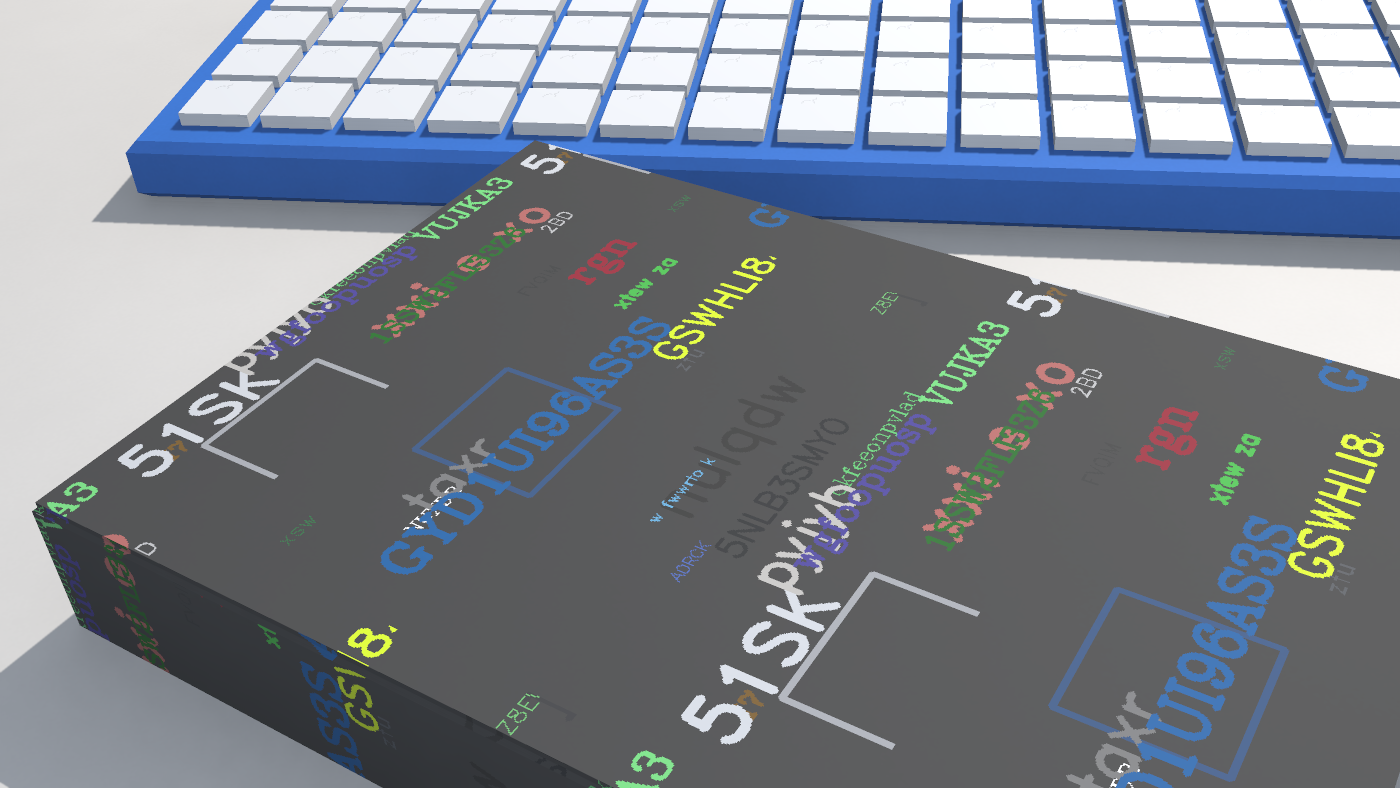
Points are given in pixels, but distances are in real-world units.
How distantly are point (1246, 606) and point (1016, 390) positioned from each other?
0.052m

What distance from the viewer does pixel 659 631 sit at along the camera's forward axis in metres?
0.199

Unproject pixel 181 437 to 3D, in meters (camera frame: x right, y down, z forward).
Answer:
(-0.079, 0.007, 0.235)

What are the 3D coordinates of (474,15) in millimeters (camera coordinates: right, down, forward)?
(-55, -92, 373)

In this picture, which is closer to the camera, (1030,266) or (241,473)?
(241,473)

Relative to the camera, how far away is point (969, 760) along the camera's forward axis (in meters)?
0.180

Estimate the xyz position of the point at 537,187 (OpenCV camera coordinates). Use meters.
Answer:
(-0.031, -0.039, 0.290)

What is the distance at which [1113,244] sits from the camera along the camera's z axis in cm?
31.1

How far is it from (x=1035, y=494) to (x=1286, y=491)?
35 mm

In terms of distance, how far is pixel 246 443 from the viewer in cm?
23.3

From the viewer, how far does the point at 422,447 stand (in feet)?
0.756

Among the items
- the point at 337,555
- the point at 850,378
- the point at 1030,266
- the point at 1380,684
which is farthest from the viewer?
the point at 1030,266

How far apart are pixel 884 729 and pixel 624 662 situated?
0.112ft

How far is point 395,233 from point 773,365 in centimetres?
11.8

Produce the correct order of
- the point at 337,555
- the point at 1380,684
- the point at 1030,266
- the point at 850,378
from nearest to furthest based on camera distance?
1. the point at 1380,684
2. the point at 337,555
3. the point at 850,378
4. the point at 1030,266

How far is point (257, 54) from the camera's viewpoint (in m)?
0.361

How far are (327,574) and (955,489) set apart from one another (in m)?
0.088

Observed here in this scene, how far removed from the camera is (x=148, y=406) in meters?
0.283

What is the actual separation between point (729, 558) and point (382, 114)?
0.167 m

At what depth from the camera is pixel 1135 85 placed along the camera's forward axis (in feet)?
1.101

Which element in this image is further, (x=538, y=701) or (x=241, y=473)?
(x=241, y=473)

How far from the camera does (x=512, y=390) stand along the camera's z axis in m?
0.241

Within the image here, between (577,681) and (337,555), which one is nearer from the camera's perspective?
(577,681)
